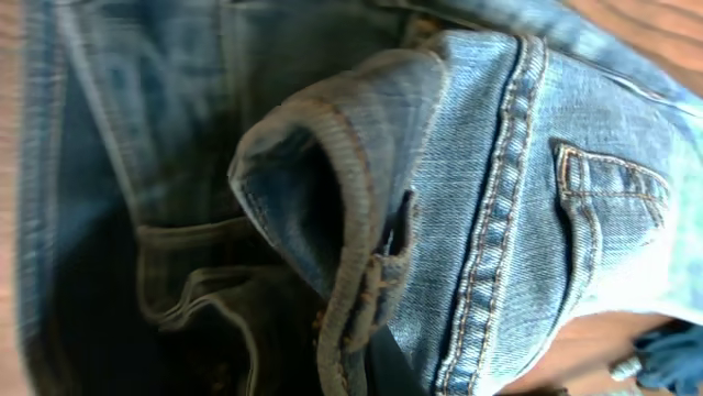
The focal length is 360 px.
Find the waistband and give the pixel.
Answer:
[352, 221]

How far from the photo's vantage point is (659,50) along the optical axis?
16.8 centimetres

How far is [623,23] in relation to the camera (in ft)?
0.504

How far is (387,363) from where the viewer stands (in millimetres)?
64
